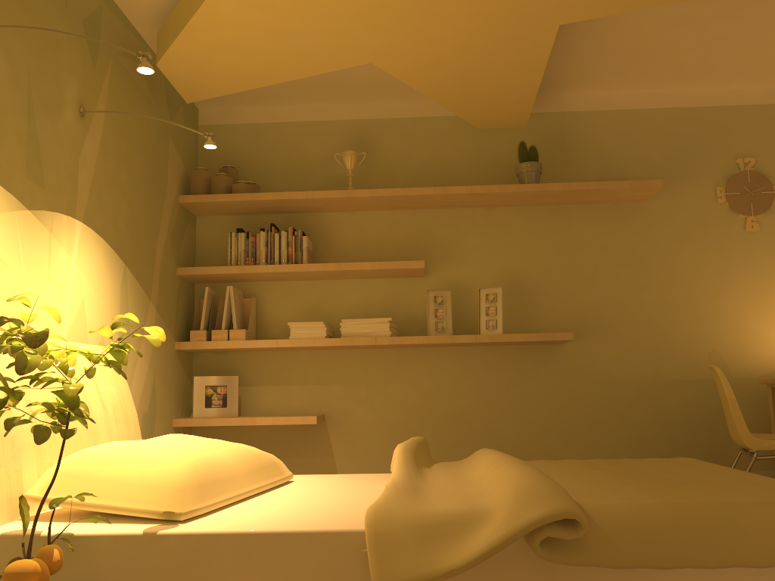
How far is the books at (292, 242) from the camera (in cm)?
375.0
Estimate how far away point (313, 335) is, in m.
3.663
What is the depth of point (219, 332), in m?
3.655
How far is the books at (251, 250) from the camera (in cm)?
374.8
